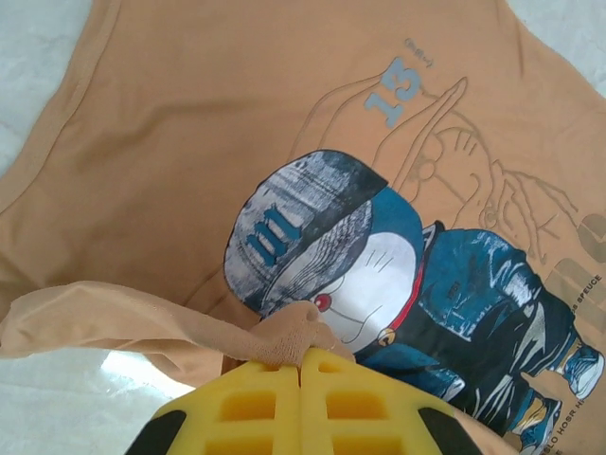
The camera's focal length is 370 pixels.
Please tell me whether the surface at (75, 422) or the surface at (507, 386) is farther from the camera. The surface at (507, 386).
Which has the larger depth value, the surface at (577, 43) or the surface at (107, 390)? The surface at (577, 43).
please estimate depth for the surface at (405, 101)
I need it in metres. 0.269 meters.
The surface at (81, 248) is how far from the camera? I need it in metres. 0.232 meters.
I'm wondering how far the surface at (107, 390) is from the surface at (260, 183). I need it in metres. 0.175 meters.
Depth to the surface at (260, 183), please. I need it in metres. 0.253 meters.
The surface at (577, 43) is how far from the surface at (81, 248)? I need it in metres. 0.401 meters.
